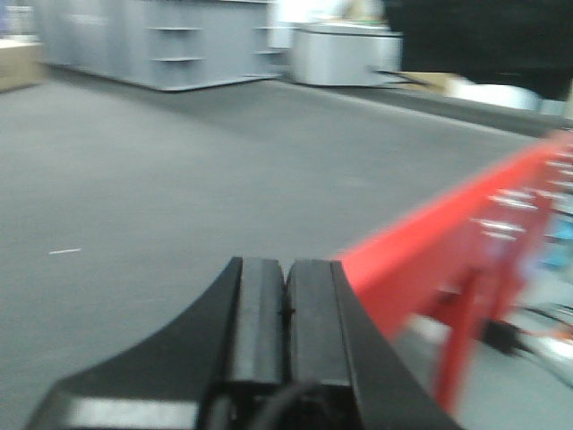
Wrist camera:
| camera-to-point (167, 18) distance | 927 millimeters |
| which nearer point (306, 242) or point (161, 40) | point (306, 242) |
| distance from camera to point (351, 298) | 98 millimeters |
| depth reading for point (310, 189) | 541 millimeters |
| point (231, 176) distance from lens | 560 millimeters |
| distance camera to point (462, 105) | 1056 millimeters |
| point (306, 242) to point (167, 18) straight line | 700 millimeters |
